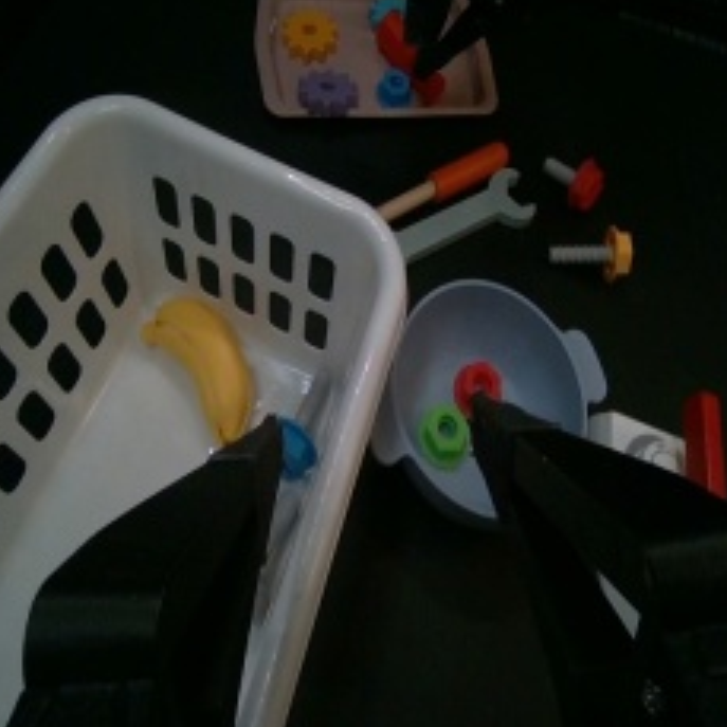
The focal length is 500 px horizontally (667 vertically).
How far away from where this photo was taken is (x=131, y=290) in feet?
1.146

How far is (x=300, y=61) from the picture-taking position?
475 millimetres

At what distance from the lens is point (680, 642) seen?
0.201ft

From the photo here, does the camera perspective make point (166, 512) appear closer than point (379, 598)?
Yes

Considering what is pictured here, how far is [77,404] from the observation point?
32.4cm

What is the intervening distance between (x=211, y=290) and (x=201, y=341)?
0.032 meters

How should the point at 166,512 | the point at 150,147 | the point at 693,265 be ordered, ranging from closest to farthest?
1. the point at 166,512
2. the point at 150,147
3. the point at 693,265

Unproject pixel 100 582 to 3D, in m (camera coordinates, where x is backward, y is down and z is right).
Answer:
(-0.064, 0.021, -0.034)

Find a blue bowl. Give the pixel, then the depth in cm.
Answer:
(525, 385), 35.8 cm

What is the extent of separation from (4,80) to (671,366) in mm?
599

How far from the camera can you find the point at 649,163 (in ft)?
1.571

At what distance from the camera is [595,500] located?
0.242ft

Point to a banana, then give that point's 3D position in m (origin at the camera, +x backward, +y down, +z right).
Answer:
[207, 369], at (-0.328, 0.003, -0.102)

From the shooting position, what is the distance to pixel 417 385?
0.351 m

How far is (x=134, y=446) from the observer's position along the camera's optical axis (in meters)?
0.329

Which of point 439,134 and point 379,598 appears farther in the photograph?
point 439,134

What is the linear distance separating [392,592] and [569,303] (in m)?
0.232

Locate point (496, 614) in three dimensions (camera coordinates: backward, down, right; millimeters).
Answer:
(-315, 119, 84)

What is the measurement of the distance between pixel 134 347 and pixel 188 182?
115 millimetres
